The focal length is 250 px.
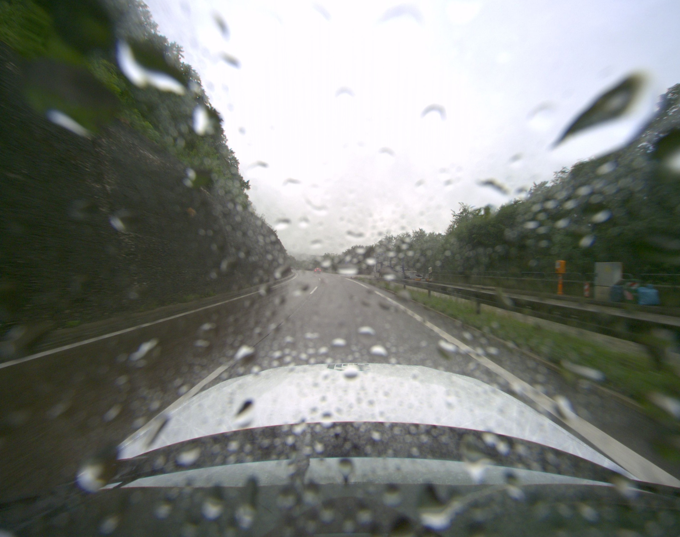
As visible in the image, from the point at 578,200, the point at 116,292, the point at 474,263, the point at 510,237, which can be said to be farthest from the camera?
the point at 474,263

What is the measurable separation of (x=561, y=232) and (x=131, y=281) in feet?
88.8

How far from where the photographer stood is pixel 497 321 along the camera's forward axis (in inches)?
226

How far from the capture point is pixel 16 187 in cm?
658

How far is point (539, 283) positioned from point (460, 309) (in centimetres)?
1026

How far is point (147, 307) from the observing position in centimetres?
955

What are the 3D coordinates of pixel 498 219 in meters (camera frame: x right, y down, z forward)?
(14.04, -4.29, 23.28)

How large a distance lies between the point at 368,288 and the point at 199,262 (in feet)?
35.7

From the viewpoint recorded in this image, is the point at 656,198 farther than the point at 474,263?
No

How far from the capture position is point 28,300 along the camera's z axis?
241 inches

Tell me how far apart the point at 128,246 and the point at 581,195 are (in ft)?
90.6

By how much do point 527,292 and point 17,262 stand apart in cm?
2028

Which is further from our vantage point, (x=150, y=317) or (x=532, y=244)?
(x=532, y=244)

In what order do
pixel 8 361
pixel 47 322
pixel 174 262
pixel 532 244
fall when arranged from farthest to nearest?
1. pixel 532 244
2. pixel 174 262
3. pixel 47 322
4. pixel 8 361

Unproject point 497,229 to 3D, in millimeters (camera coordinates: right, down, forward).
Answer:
(15186, -3685, 25382)

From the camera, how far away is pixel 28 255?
252 inches

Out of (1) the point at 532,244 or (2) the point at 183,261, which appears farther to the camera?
(1) the point at 532,244

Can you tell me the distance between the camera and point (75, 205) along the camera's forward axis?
800 cm

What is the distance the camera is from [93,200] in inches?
339

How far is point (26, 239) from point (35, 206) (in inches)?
41.5

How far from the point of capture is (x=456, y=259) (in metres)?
31.5

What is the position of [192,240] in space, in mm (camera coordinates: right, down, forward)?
(-8479, -1480, 14209)

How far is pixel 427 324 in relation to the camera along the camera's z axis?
6664 millimetres
